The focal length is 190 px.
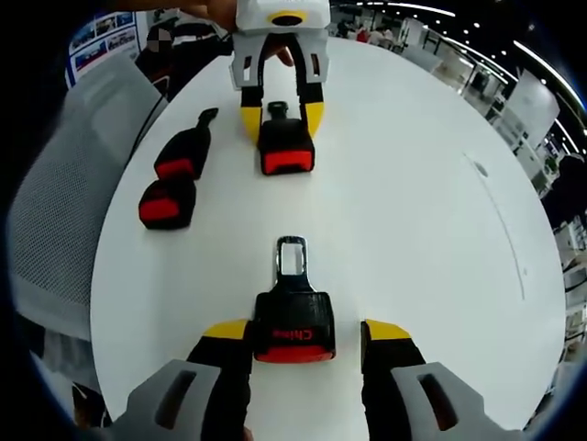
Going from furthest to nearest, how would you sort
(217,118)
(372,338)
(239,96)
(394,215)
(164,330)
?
1. (239,96)
2. (217,118)
3. (394,215)
4. (164,330)
5. (372,338)

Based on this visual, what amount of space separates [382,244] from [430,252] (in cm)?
5.9

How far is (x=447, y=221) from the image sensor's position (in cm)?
18.4

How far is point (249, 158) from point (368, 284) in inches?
6.86

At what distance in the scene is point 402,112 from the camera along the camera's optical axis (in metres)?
0.30

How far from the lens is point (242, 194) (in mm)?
179

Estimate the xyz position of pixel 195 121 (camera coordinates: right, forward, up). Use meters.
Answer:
(-0.162, 0.239, 0.163)

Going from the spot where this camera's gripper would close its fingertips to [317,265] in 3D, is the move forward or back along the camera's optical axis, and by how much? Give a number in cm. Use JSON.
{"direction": "forward", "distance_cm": 2.7}

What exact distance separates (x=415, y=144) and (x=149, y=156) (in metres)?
0.40

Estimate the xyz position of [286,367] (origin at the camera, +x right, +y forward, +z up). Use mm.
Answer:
(-10, 115, -102)

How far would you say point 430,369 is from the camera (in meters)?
0.04

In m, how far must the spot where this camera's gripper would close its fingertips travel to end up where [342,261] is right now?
0.06

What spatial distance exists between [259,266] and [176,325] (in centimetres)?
8.8

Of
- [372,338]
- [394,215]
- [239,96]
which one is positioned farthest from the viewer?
[239,96]

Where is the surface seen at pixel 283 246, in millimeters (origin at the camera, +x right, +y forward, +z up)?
(-13, 156, -16)

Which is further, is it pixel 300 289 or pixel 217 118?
pixel 217 118

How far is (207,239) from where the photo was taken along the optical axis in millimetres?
156

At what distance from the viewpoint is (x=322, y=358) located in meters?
0.10

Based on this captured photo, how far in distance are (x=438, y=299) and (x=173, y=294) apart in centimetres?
23.9

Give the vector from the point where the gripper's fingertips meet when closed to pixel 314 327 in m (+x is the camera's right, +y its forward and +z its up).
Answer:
(0.005, -0.016, -0.001)

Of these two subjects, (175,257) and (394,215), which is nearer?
(175,257)

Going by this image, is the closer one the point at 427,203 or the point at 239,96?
the point at 427,203

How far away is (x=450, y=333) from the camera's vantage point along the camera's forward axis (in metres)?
0.13

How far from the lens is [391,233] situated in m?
0.17

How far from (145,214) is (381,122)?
33.9 cm

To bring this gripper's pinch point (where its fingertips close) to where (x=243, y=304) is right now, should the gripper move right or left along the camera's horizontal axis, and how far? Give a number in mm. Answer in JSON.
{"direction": "left", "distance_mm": 46}

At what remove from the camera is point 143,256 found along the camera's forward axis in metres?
0.14
